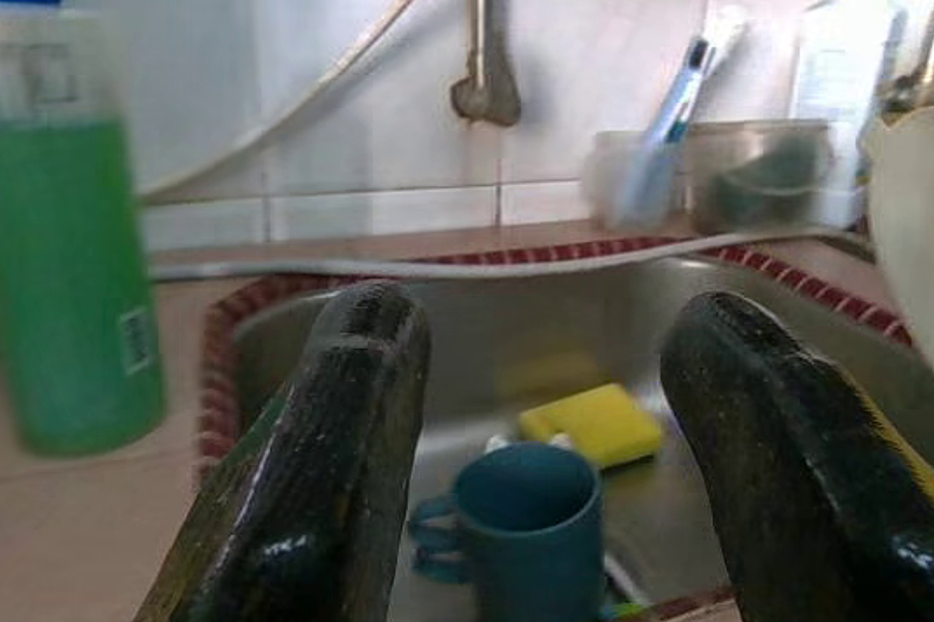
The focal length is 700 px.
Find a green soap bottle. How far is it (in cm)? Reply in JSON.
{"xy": [30, 105], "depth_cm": 23.2}
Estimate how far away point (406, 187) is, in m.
0.556
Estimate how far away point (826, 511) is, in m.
0.062
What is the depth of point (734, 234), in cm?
56.1
